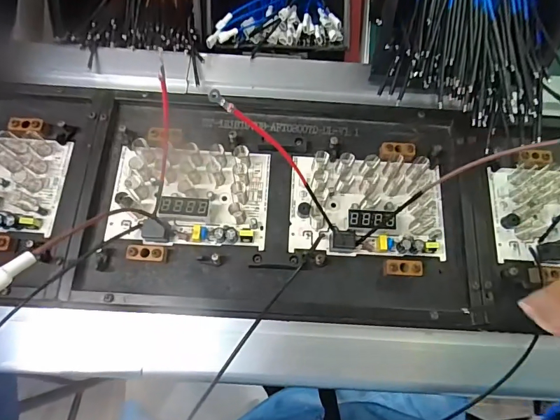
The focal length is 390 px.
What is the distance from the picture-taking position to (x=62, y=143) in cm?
36.2

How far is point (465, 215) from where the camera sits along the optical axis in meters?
0.340

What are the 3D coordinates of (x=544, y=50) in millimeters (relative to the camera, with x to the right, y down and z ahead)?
(222, -133, 323)

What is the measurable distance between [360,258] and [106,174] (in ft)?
0.782

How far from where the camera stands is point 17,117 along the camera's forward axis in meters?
0.362

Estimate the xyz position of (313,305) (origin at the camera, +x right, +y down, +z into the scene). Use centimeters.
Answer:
(2.8, 8.0, 32.3)

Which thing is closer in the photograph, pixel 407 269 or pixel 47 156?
pixel 407 269

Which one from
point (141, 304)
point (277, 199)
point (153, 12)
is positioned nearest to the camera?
point (141, 304)

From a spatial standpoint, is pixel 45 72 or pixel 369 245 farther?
pixel 45 72

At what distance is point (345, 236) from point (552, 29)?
24.1 cm

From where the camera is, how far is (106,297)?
311 millimetres

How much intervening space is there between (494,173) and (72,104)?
1.317ft

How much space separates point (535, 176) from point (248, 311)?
0.283 m

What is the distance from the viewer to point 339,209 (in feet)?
1.146

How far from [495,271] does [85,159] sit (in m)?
0.374

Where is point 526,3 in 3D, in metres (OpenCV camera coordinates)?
(0.209, -0.176, 0.328)

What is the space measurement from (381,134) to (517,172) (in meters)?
0.125

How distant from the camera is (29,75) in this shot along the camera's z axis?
0.364 m

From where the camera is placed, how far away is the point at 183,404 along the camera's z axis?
0.455m

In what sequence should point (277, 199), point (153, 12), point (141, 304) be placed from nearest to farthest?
point (141, 304) → point (277, 199) → point (153, 12)

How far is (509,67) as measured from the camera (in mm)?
302

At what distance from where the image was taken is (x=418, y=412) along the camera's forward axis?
455 mm

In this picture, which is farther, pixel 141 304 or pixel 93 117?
pixel 93 117
